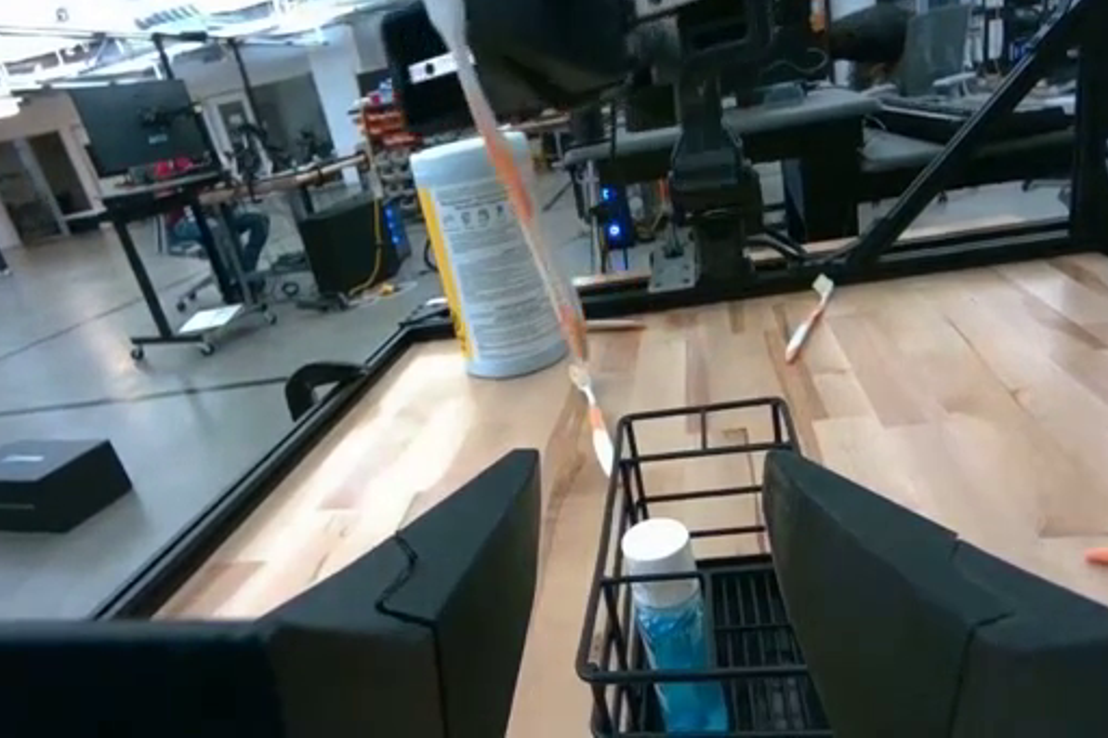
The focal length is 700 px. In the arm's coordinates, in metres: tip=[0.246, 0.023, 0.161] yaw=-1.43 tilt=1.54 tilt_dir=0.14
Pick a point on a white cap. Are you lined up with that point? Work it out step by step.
White cap: pixel (661, 596)
Spot straight below the gripper: below the picture
Error right in the picture ≈ -0.005 m
Error up in the picture ≈ 0.092 m
Picture right, in the arm's axes = (cos(yaw), sin(yaw)) = (cos(-1.43), sin(-1.43)) = (0.140, -0.990)
Picture up, in the arm's axes = (-sin(yaw), cos(yaw)) = (0.990, 0.140)
Move = error right * picture right + error up * picture up = -0.005 * (0.140, -0.990) + 0.092 * (0.990, 0.140) = (0.090, 0.018) m
New position = tip + move = (0.246, 0.023) + (0.090, 0.018) = (0.336, 0.041) m
Distance to move = sqrt(0.090^2 + 0.018^2) = 0.092 m
Lined up (within 0.02 m)? 0.092 >= 0.02, so no
